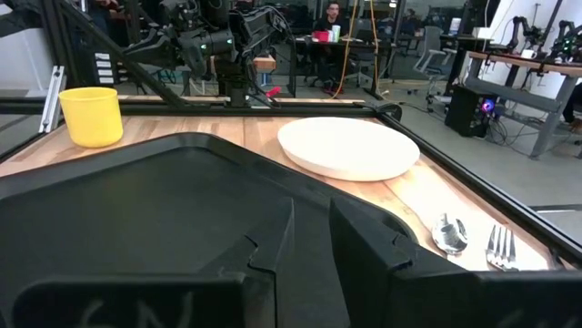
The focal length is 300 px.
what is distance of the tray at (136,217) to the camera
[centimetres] I'd say 36.1 cm.
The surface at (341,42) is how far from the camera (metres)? Close to 3.454 m.
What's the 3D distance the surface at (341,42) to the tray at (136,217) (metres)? Close to 3.521 m.
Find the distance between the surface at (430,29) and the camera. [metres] 4.145 m, roughly.
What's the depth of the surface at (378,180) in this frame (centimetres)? Estimated at 47.9 cm.
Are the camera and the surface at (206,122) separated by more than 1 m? no
